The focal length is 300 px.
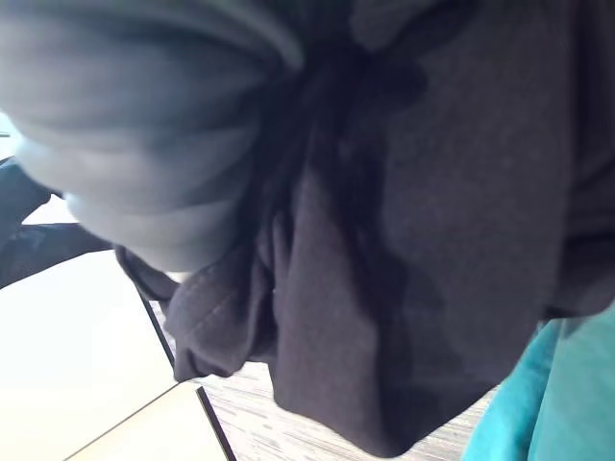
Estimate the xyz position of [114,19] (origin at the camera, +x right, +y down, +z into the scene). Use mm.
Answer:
(-40, -50, 68)

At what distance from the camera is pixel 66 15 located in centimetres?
6.2

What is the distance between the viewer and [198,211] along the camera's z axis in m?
0.096

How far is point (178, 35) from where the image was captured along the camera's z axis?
7.6 centimetres

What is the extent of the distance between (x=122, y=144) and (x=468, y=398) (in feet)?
0.459

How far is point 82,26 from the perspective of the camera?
63mm

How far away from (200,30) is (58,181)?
0.061 meters

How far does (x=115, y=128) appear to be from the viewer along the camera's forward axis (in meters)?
0.082

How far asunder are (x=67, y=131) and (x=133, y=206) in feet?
0.085

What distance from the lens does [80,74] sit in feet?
0.233

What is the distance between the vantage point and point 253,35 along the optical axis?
84mm

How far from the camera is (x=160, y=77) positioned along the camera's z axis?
79 mm

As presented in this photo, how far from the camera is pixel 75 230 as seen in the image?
0.823 meters

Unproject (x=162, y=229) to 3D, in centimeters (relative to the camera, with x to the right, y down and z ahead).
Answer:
(-4.1, -0.5, 9.6)

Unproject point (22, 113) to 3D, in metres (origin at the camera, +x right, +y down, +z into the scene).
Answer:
(-0.064, -0.031, 0.071)
